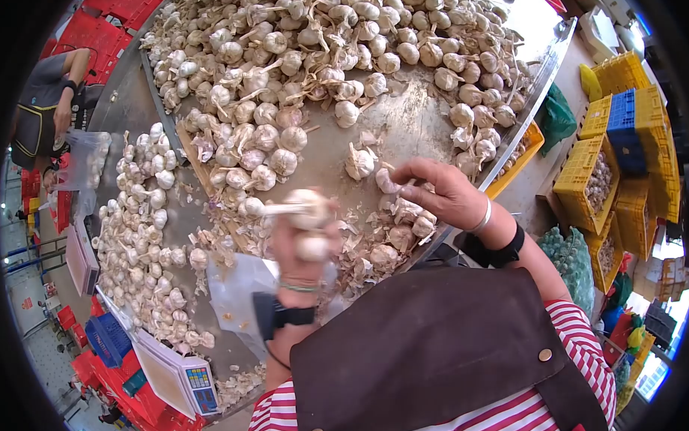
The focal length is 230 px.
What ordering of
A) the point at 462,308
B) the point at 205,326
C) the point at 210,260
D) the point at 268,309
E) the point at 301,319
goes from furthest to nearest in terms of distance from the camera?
the point at 205,326, the point at 210,260, the point at 301,319, the point at 268,309, the point at 462,308

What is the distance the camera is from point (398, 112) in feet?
1.406

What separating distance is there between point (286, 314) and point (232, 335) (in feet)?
1.211

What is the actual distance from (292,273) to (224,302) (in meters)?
0.302

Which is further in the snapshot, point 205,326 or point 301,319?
point 205,326

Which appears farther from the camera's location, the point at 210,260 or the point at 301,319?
the point at 210,260

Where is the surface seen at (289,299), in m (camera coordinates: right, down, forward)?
(-0.080, 0.122, 0.312)

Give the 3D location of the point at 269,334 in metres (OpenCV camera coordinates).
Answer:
(-0.108, 0.168, 0.283)

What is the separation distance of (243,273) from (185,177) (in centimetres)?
30.0

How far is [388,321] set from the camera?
21.1cm

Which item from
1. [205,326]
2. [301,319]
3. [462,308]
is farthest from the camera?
[205,326]

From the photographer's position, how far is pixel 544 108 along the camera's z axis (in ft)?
2.983

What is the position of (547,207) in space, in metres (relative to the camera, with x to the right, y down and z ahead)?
(1.343, -0.058, 1.074)

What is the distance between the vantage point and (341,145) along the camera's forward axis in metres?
0.441

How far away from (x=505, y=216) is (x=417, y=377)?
218 mm

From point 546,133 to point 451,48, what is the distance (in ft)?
4.112

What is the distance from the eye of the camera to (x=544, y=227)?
1.133 metres

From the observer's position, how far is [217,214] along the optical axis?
46.2cm

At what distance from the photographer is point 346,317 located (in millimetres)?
242

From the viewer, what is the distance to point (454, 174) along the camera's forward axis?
0.243 m

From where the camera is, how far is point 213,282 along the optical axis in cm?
47.6

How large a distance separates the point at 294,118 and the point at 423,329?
40.4 centimetres

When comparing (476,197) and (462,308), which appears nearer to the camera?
(462,308)
